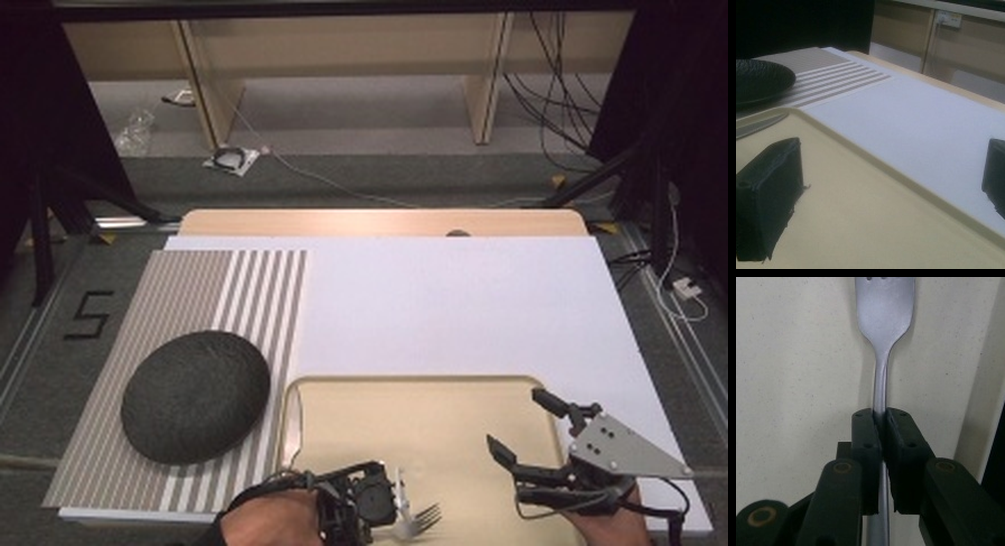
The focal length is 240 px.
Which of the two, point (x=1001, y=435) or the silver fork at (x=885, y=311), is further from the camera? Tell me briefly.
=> point (x=1001, y=435)
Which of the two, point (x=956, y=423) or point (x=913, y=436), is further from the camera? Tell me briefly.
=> point (x=956, y=423)
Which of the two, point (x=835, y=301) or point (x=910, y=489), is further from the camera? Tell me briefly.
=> point (x=835, y=301)
